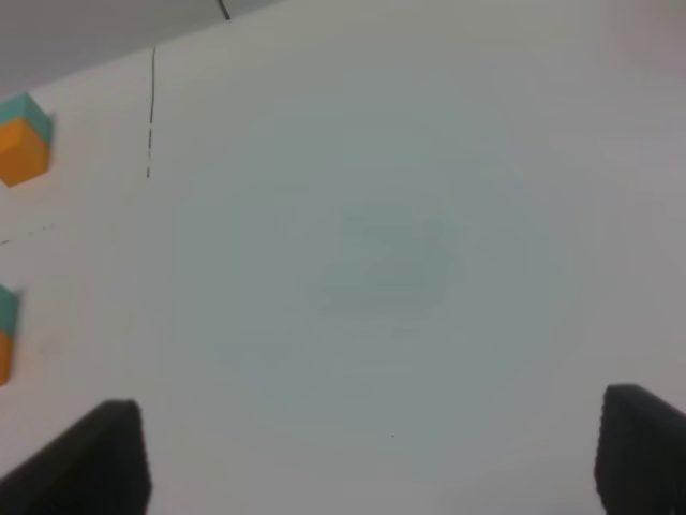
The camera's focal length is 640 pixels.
What depth would a depth sensor at the camera report for the point at (115, 166)? Answer in centimetres.
58.7 centimetres
What depth would a depth sensor at the camera report for the point at (140, 490)? Answer in centimetres.
11.7 centimetres
What depth would a depth sensor at the camera report for the template located at (21, 145)? Answer in centimetres.
59.4 centimetres
What depth would a depth sensor at the camera report for the point at (366, 220)? Answer in centimetres.
46.6 centimetres
